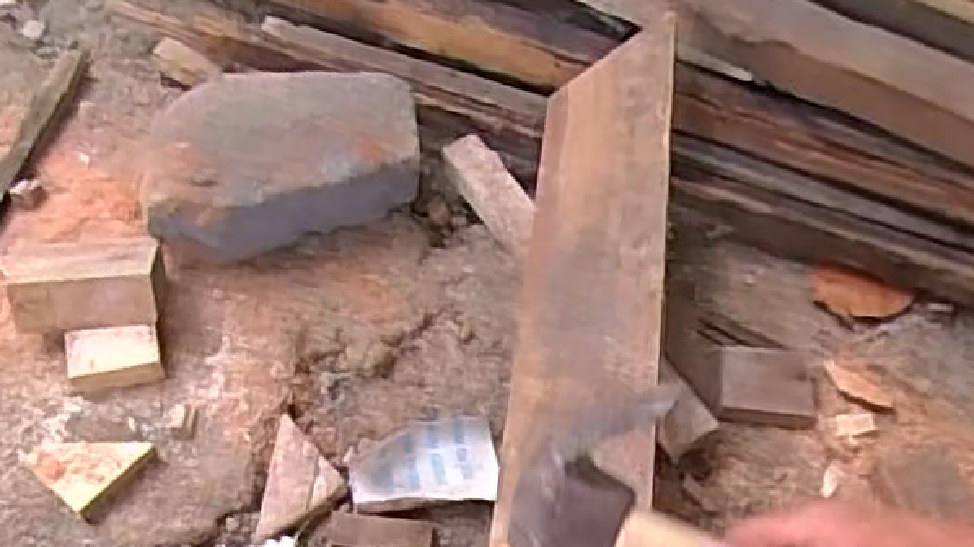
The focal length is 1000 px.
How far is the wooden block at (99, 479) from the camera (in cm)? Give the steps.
Opposite edges: (26, 457), (156, 456)
Physical size ≈ 8.3 cm
Apparent size = √((156 - 26)² + (457 - 456)²) = 130 px
Depth = focal length · physical size / apparent size = 1000 · 8.3 / 130 = 63.8 cm
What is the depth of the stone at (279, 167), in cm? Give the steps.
Opposite edges: (143, 167), (420, 167)
Physical size ≈ 20.6 cm
Apparent size = 420 - 143 = 277 px
Depth = focal length · physical size / apparent size = 1000 · 20.6 / 277 = 74.4 cm
